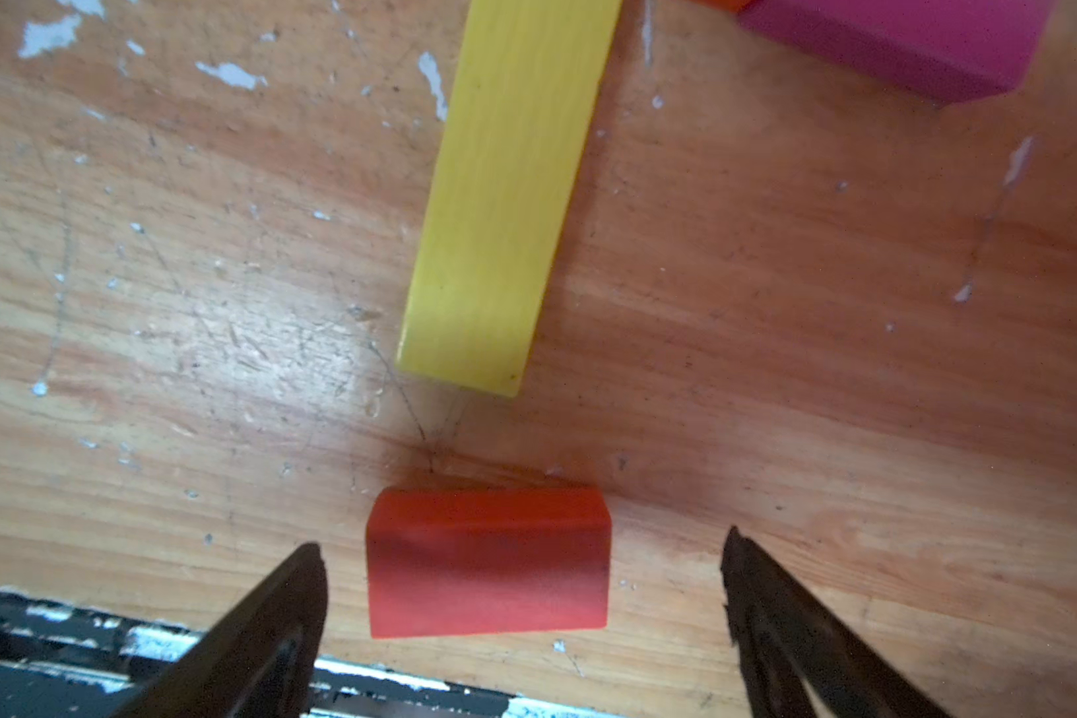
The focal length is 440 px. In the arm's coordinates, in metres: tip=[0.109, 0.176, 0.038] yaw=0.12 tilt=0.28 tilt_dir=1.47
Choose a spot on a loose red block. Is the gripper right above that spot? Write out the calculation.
Loose red block: pixel (489, 563)
Spot straight below the gripper: (526, 523)
Offset right in the picture ≈ -0.009 m
Offset up in the picture ≈ -0.010 m
Picture right, in the arm's axes = (cos(yaw), sin(yaw)) = (cos(0.12), sin(0.12)) = (0.993, 0.120)
Picture up, in the arm's axes = (-sin(yaw), cos(yaw)) = (-0.120, 0.993)
Move = offset right × picture right + offset up × picture up = -0.009 × (0.993, 0.120) + (-0.010) × (-0.120, 0.993) = (-0.008, -0.011) m
Target = tip + move = (0.109, 0.176) + (-0.008, -0.011) = (0.101, 0.165) m
Length of the move = √((-0.008)² + (-0.011)²) = 0.014 m
Lined up (within 0.02 m)? 0.014 < 0.02, so yes
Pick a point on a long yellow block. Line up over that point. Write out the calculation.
Long yellow block: pixel (509, 167)
Spot straight below the gripper: (526, 523)
Offset right in the picture ≈ -0.005 m
Offset up in the picture ≈ 0.078 m
Picture right, in the arm's axes = (cos(yaw), sin(yaw)) = (cos(0.12), sin(0.12)) = (0.993, 0.120)
Picture up, in the arm's axes = (-sin(yaw), cos(yaw)) = (-0.120, 0.993)
Move = offset right × picture right + offset up × picture up = -0.005 × (0.993, 0.120) + 0.078 × (-0.120, 0.993) = (-0.014, 0.077) m
Target = tip + move = (0.109, 0.176) + (-0.014, 0.077) = (0.095, 0.253) m
Length of the move = √((-0.014)² + 0.077²) = 0.078 m
Lined up before the move (within 0.02 m)? 0.078 ≥ 0.02, so no
